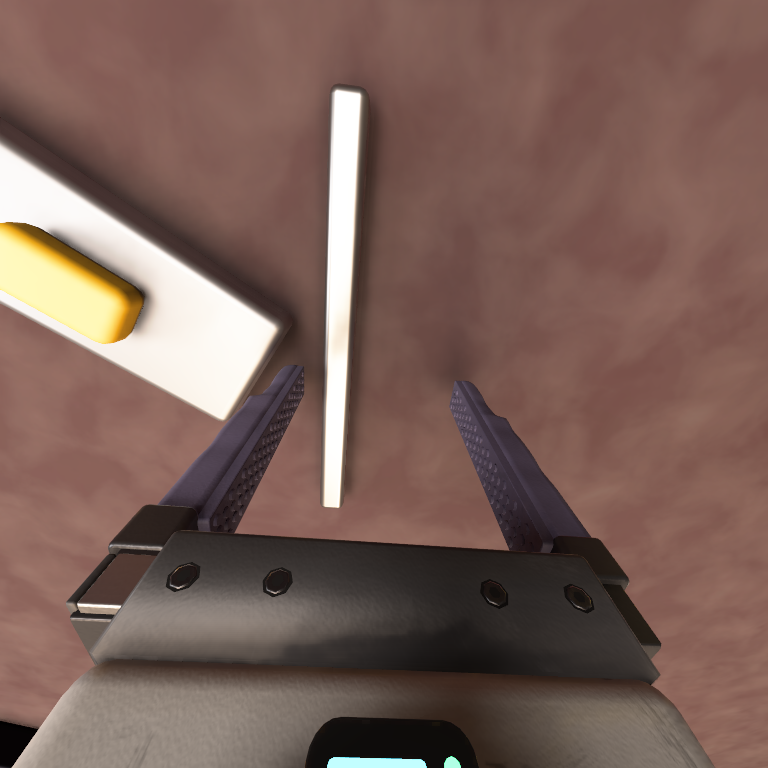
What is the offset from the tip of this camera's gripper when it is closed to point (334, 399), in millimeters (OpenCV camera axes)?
(-25, 7, 2)

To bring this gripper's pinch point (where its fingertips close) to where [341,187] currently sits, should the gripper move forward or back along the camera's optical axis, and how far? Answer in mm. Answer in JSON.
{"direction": "back", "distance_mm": 40}

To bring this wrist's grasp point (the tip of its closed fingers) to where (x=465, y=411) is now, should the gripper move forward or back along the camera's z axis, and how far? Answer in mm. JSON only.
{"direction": "back", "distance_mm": 24}

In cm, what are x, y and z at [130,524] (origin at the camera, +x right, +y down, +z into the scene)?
(-5.4, 3.0, 6.5)

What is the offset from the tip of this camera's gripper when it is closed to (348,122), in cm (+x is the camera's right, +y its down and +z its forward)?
(-1.1, -10.3, -4.9)

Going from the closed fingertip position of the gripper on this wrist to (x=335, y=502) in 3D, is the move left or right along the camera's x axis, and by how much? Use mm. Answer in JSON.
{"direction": "left", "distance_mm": 29}

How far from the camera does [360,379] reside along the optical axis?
0.599 feet

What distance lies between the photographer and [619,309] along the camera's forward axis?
0.547 ft

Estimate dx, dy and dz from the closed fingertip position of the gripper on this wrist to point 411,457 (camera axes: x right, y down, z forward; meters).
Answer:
(0.021, 0.048, 0.039)

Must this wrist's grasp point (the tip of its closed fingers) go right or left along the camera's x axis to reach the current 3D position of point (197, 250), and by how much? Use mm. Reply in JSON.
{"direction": "left", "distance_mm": 90}

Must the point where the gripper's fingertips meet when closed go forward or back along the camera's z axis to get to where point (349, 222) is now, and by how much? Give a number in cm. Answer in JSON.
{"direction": "back", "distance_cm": 3.5}

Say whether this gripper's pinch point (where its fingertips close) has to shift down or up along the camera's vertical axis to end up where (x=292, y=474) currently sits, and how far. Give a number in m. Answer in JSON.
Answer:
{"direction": "down", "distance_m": 0.061}

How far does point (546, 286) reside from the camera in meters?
0.161

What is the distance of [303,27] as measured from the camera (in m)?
0.119

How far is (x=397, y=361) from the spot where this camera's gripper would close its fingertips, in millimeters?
21

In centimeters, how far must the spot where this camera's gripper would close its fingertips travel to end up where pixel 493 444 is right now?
7.3

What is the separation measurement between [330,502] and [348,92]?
8.22 inches

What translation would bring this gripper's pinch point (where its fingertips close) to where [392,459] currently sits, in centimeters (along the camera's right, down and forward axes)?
(0.8, 5.0, 4.0)
